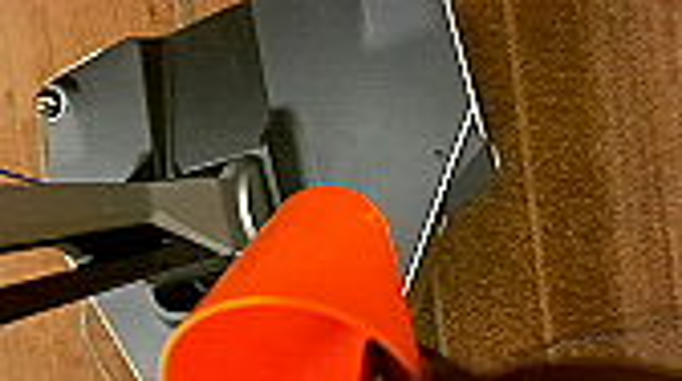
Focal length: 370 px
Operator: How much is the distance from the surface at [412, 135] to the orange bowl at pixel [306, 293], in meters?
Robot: 0.311
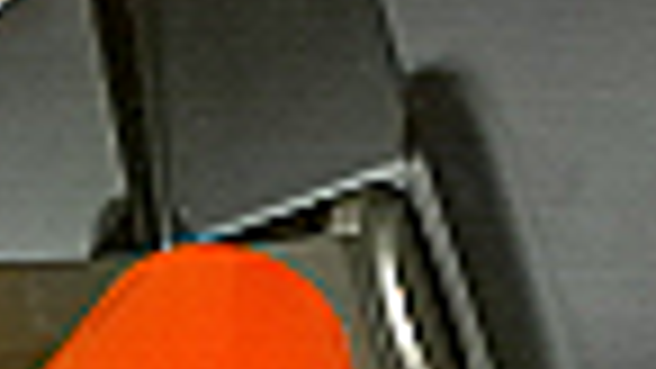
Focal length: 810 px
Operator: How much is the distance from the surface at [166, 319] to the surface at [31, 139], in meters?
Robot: 0.472
